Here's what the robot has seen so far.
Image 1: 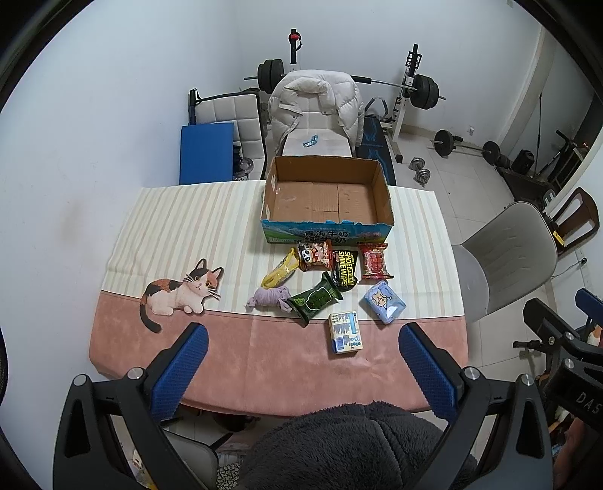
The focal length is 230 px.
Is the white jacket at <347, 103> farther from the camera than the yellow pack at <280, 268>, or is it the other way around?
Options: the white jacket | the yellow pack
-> the white jacket
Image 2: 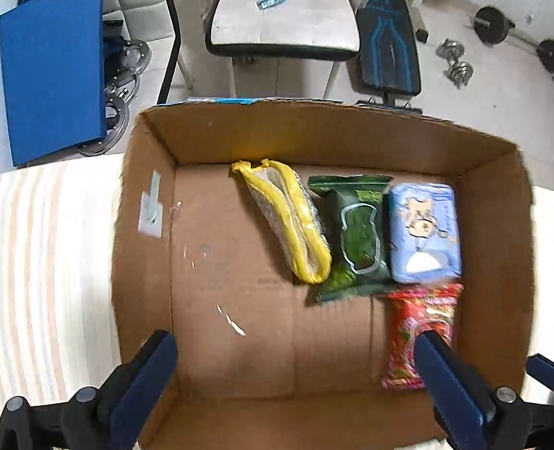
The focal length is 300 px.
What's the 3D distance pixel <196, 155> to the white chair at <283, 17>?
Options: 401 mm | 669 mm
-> 669 mm
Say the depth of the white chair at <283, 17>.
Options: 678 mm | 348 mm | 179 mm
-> 678 mm
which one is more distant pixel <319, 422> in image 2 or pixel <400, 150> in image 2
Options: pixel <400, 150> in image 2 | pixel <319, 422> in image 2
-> pixel <400, 150> in image 2
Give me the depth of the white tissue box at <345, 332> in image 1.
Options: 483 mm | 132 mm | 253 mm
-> 483 mm
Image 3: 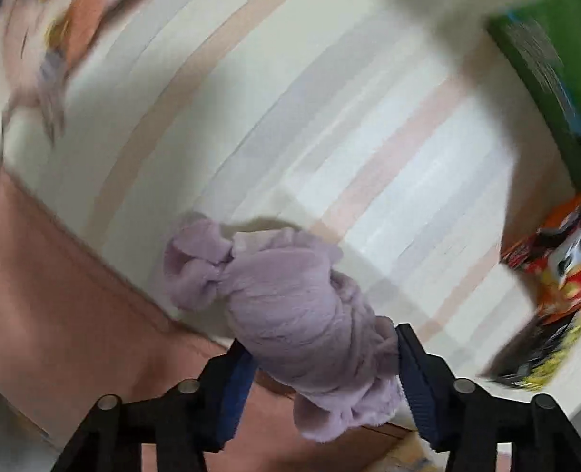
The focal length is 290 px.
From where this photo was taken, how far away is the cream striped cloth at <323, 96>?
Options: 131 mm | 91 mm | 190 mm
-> 91 mm
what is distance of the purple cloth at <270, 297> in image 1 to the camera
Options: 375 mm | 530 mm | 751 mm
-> 530 mm
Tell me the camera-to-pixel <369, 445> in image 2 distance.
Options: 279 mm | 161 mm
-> 161 mm
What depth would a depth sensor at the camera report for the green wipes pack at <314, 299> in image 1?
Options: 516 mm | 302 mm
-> 516 mm
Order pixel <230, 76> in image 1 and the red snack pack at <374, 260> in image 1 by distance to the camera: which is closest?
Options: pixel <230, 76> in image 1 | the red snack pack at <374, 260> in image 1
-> the red snack pack at <374, 260> in image 1
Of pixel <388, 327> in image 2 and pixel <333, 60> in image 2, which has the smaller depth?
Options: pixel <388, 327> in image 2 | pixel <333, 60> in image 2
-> pixel <388, 327> in image 2
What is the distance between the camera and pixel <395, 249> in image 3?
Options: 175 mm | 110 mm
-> 110 mm
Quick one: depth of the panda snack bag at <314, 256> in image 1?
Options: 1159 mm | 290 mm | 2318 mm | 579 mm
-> 579 mm
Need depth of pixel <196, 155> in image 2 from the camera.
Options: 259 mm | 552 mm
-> 259 mm
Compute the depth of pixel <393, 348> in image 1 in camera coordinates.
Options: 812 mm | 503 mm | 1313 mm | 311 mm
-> 503 mm
